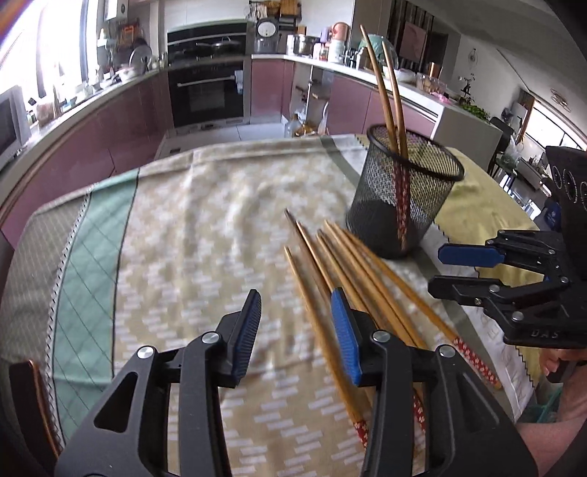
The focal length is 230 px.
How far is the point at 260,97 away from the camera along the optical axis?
201.9 cm

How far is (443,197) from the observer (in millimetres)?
146

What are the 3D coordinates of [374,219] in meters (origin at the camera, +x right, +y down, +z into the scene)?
(0.067, -0.015, 0.183)

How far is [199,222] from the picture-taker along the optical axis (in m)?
0.20

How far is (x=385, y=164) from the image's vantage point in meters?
0.15

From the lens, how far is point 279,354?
0.440 feet

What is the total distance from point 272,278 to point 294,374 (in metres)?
0.07

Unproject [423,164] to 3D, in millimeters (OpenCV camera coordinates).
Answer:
(123, -70, 186)

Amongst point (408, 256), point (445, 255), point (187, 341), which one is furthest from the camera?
point (408, 256)

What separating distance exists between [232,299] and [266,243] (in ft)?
0.20

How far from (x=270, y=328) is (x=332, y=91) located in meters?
1.45

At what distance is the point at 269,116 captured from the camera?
223.1cm

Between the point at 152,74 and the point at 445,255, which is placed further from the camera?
the point at 152,74

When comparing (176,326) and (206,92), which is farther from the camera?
(206,92)

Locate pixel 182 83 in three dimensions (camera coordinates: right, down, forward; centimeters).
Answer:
(-109.0, -148.6, 160.3)

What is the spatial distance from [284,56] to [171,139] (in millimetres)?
1418

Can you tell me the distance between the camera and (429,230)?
22.7cm

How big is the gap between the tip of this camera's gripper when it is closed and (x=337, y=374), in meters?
0.06

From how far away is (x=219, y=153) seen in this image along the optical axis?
28.0 cm

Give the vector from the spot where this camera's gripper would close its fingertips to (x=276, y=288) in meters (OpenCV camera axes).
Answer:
(-0.014, 0.004, 0.037)

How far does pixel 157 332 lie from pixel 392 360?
0.494 feet

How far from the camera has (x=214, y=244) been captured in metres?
0.19

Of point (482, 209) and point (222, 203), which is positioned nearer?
point (222, 203)

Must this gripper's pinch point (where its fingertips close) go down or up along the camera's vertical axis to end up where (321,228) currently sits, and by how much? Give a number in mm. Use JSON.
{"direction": "up", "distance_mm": 43}

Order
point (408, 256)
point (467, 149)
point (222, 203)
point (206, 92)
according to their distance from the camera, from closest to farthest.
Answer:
point (408, 256)
point (222, 203)
point (467, 149)
point (206, 92)

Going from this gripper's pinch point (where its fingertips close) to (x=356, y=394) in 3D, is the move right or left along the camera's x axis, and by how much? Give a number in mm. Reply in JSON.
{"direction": "right", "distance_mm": 40}

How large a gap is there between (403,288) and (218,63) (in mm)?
2375
